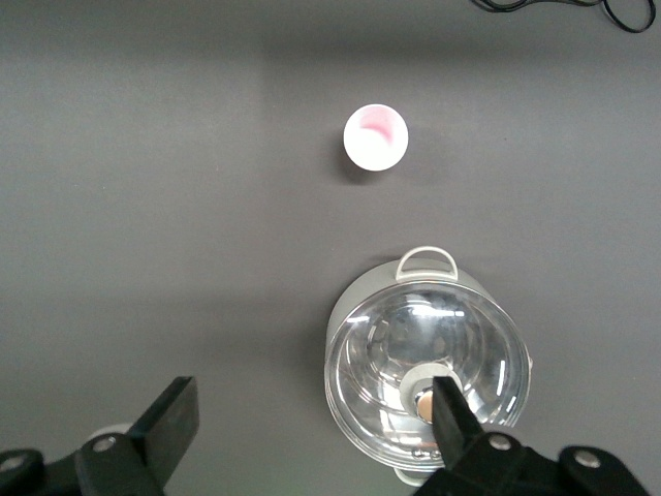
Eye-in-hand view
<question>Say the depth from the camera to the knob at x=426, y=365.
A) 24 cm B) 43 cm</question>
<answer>B</answer>
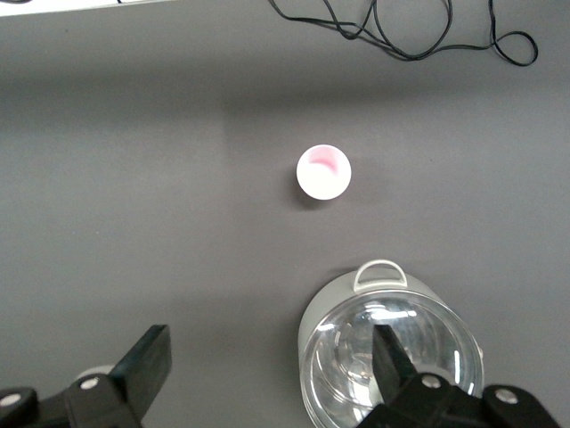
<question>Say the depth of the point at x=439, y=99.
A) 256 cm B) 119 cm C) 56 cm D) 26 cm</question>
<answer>C</answer>
